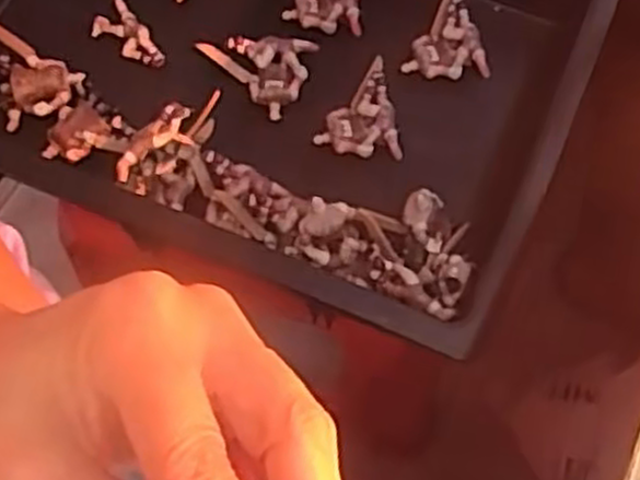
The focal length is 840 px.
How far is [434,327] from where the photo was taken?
46.3 centimetres

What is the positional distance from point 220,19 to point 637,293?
0.569 m

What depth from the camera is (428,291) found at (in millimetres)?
503

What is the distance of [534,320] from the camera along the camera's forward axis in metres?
0.959

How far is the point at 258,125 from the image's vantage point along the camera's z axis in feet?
2.010

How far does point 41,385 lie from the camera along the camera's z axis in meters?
0.191

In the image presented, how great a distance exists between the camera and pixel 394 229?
1.789ft

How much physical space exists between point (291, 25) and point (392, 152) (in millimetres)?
135

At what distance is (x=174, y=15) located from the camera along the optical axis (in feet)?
2.124

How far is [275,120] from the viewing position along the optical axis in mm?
612

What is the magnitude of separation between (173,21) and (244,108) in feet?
0.317

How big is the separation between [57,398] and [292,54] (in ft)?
1.485

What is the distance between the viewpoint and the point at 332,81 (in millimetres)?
610

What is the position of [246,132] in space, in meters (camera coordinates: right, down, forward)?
(-0.052, -0.078, 0.614)

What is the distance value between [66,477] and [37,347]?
2.9 centimetres

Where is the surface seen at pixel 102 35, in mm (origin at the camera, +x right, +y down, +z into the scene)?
(-163, -155, 642)

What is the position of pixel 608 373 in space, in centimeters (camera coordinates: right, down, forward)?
(31.3, 14.4, 89.7)

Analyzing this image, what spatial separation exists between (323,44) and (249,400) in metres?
0.473
